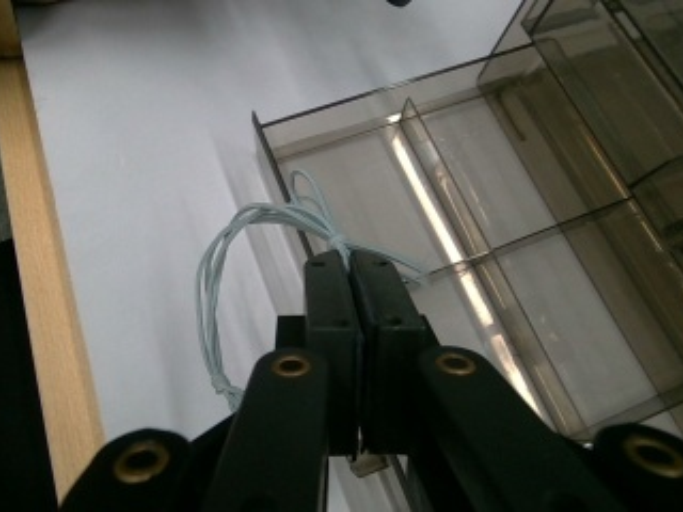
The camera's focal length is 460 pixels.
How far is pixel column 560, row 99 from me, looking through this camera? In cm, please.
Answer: 20.1
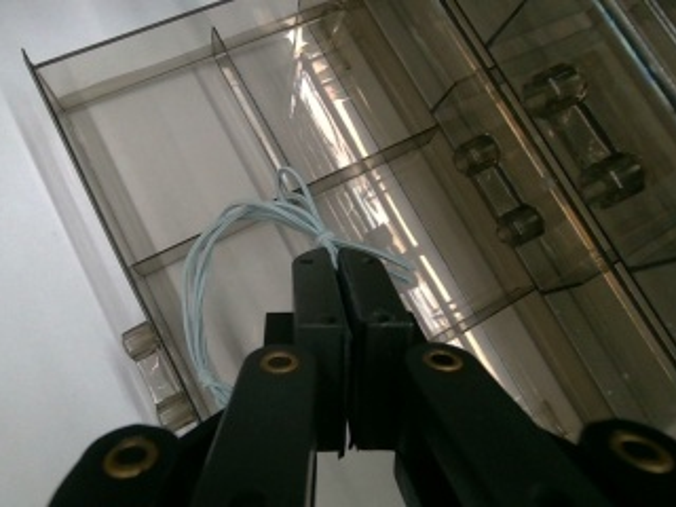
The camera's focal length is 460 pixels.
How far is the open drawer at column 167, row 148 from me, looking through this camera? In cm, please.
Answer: 17.3
